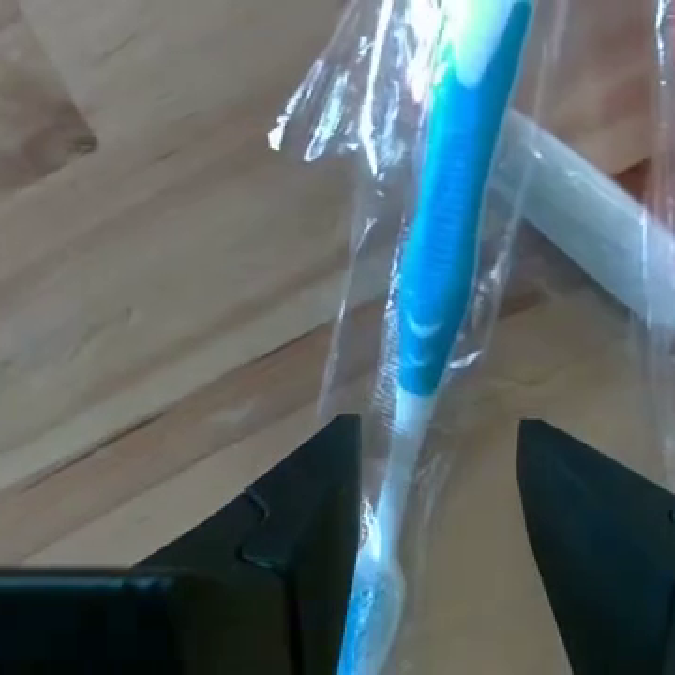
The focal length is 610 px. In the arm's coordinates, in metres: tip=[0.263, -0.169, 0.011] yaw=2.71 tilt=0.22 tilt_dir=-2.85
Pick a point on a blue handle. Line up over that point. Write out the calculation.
Blue handle: pixel (465, 115)
Spot straight below the gripper: (432, 442)
Error right in the image ≈ 0.000 m
Error up in the image ≈ 0.055 m
Image right, in the arm's axes = (cos(yaw), sin(yaw)) = (cos(2.71), sin(2.71)) = (-0.908, 0.418)
Image up, in the arm's axes = (-sin(yaw), cos(yaw)) = (-0.418, -0.908)
Move = error right × image right + error up × image up = 0.000 × (-0.908, 0.418) + 0.055 × (-0.418, -0.908) = (-0.023, -0.050) m
Target = tip + move = (0.263, -0.169) + (-0.023, -0.050) = (0.240, -0.219) m
Distance to move = √((-0.023)² + (-0.050)²) = 0.055 m
Lined up before moving (within 0.02 m)? 0.055 ≥ 0.02, so no
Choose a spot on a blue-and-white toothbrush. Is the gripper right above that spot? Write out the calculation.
Blue-and-white toothbrush: pixel (424, 329)
Spot straight below the gripper: (432, 442)
Error right in the image ≈ -0.004 m
Error up in the image ≈ 0.022 m
Image right, in the arm's axes = (cos(yaw), sin(yaw)) = (cos(2.71), sin(2.71)) = (-0.908, 0.418)
Image up, in the arm's axes = (-sin(yaw), cos(yaw)) = (-0.418, -0.908)
Move = error right × image right + error up × image up = -0.004 × (-0.908, 0.418) + 0.022 × (-0.418, -0.908) = (-0.006, -0.022) m
Target = tip + move = (0.263, -0.169) + (-0.006, -0.022) = (0.257, -0.191) m
Distance to move = √((-0.006)² + (-0.022)²) = 0.023 m
Lined up (within 0.02 m)? 0.023 ≥ 0.02, so no
